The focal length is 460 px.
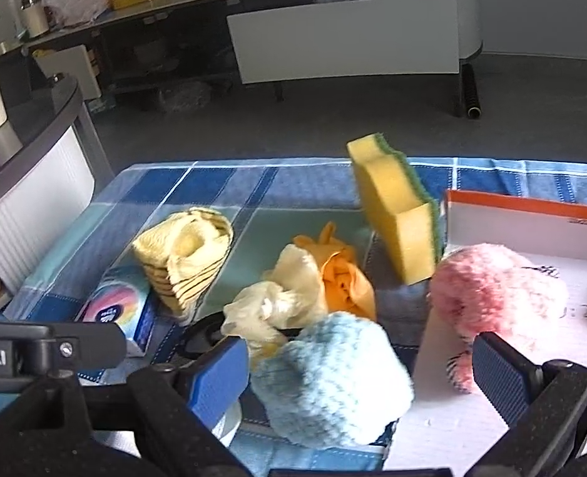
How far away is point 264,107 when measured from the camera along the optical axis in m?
1.548

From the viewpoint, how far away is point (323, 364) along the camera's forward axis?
0.209m

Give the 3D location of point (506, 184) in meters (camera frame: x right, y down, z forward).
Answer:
(0.188, -0.048, 0.383)

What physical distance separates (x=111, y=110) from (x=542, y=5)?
1694mm

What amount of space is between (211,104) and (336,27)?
68.7 cm

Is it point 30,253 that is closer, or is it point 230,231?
point 230,231

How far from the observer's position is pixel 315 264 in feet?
0.952

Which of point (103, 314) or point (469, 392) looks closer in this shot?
point (469, 392)

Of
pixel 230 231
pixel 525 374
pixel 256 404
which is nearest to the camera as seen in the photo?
pixel 525 374

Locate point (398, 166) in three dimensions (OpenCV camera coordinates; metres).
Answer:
(0.071, -0.048, 0.307)

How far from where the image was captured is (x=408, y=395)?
235 millimetres

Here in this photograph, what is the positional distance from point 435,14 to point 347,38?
231 mm

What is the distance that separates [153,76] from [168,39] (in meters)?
0.148

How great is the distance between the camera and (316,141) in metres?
1.312

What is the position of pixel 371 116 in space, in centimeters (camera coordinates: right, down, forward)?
(23.0, -36.7, 136.2)

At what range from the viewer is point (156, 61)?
1525 mm

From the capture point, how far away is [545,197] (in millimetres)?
362

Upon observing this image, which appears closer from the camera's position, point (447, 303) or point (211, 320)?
point (447, 303)

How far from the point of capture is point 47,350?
131mm

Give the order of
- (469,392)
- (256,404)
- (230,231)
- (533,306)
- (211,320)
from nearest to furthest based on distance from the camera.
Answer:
(533,306)
(469,392)
(256,404)
(211,320)
(230,231)

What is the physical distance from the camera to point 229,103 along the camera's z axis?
162.7 centimetres

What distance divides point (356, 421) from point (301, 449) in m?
0.055

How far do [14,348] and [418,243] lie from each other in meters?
0.241
